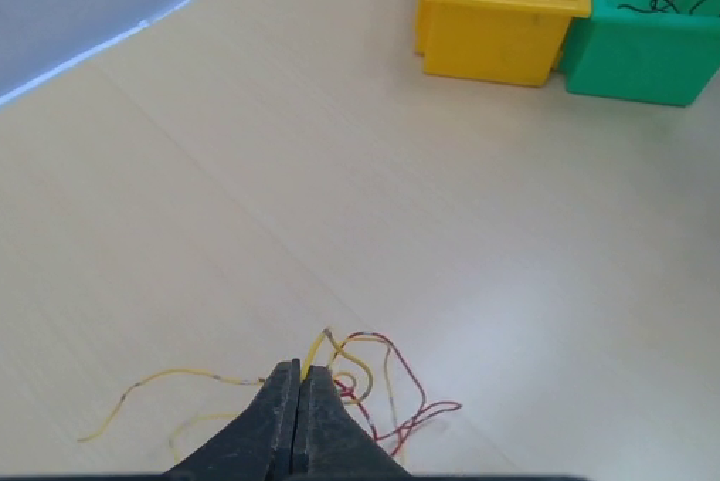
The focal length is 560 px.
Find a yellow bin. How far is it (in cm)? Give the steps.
Position in the image: (493, 23)
Endpoints: (417, 26), (567, 26)
Size in pixels = 567 - 417 = 150 px
True size ≈ 11.4 cm
Depth = focal length * true size / size in pixels = 560 * 11.4 / 150 = 42.6 cm
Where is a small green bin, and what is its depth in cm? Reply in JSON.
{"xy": [659, 51], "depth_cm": 41.2}
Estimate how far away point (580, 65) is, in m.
0.437
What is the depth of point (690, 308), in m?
0.375
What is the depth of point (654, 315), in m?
0.373
